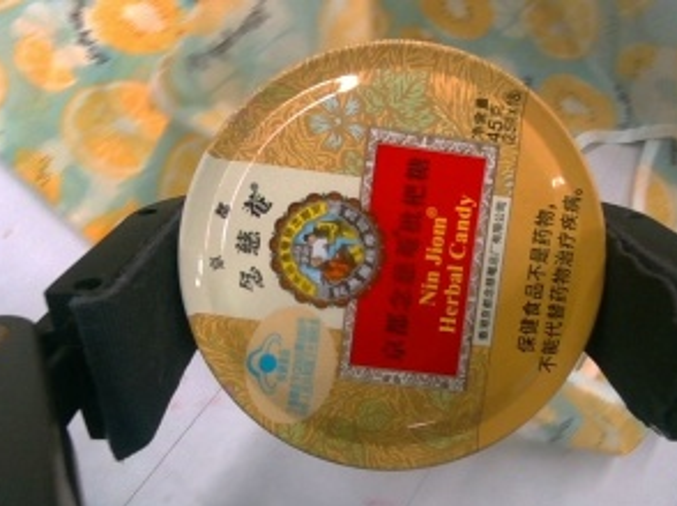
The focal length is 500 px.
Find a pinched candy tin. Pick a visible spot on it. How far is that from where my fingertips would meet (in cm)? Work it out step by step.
Where the fingertips would meet: pixel (372, 254), depth: about 10.8 cm
Pinched candy tin: pixel (392, 231), depth: about 7.6 cm
Ahead = object depth - fingertip depth = 7.6 - 10.8 = -3.2 cm
Right of the fingertips: about 0.2 cm
Down from the fingertips: about -0.2 cm
Straight-line distance = sqrt(ahead^2 + right^2 + down^2) = sqrt((-3.2)^2 + 0.2^2 + (-0.2)^2) = 3.2 cm
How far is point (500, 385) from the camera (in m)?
0.08
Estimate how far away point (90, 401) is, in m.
0.07
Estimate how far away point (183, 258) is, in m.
0.08
